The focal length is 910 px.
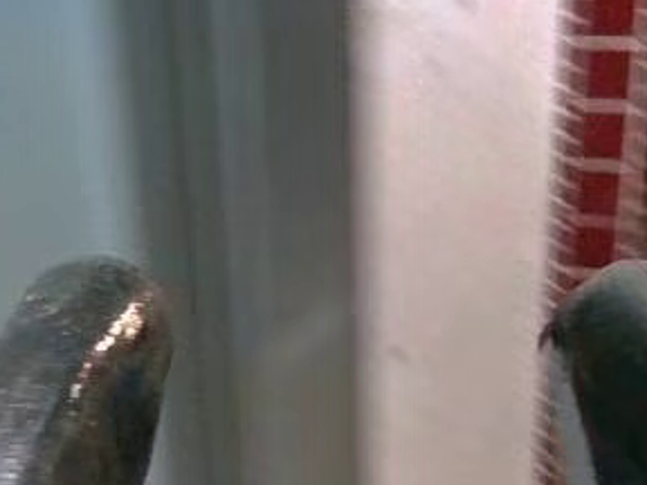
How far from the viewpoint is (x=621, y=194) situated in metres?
0.775

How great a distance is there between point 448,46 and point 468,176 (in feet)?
0.400

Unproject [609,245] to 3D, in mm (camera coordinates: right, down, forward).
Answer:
(250, 3, 794)

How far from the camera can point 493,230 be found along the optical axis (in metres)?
0.855

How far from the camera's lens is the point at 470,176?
0.844m

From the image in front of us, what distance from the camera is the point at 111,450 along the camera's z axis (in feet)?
0.240

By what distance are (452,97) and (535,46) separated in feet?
0.285

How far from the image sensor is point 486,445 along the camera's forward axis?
0.944 m

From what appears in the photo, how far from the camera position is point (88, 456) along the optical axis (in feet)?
0.225

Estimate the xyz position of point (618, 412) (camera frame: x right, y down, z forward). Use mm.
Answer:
(28, 16, 85)

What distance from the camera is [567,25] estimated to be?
0.751 metres

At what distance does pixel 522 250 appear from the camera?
2.792 ft

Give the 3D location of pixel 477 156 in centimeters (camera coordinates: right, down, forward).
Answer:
(14.0, -7.9, 83.4)

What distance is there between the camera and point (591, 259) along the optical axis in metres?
0.811
